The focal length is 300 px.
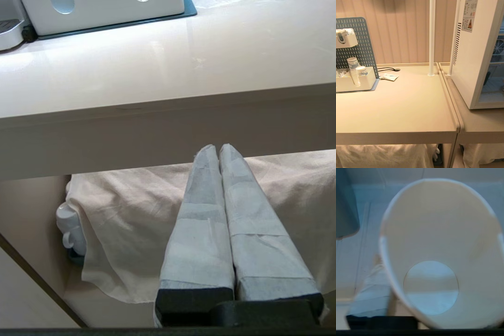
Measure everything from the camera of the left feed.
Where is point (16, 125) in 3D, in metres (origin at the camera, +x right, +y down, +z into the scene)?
(-0.178, -0.051, 0.375)

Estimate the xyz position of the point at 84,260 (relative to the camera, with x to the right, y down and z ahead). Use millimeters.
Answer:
(-194, 219, 728)

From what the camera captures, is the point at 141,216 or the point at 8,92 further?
the point at 141,216

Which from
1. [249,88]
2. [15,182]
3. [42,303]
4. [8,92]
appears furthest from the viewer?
[42,303]

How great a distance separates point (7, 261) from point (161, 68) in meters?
0.458

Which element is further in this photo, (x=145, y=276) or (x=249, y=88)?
(x=145, y=276)

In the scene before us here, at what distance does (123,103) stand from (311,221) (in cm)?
48.5

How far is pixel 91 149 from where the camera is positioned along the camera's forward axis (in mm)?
398

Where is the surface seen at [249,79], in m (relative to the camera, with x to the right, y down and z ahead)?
(0.096, -0.104, 0.348)

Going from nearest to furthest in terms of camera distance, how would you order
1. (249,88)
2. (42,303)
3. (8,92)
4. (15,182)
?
(249,88), (8,92), (15,182), (42,303)

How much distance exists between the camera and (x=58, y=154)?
40.7 centimetres

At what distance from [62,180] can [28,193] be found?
130 mm

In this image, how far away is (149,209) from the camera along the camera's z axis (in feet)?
2.204

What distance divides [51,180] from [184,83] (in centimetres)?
46.3

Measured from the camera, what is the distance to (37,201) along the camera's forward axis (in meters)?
0.653

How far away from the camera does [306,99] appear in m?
0.332

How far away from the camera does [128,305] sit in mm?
736

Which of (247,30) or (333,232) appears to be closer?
(247,30)

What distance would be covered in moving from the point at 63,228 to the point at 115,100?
424 mm

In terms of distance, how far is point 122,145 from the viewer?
1.288 feet

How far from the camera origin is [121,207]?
67.9 centimetres

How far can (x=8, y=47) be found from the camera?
547mm

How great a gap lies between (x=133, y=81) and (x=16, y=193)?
1.156 feet
